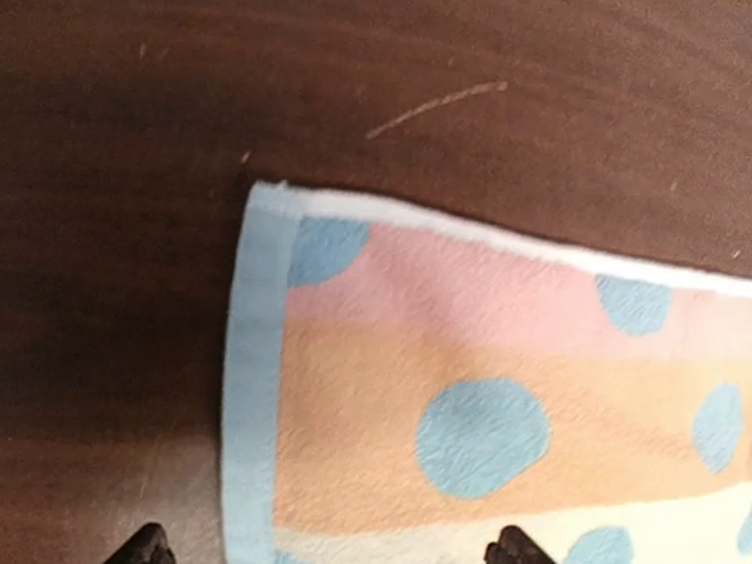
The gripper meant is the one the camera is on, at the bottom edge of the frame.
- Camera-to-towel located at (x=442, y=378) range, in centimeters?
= 16.2
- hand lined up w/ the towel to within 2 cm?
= no
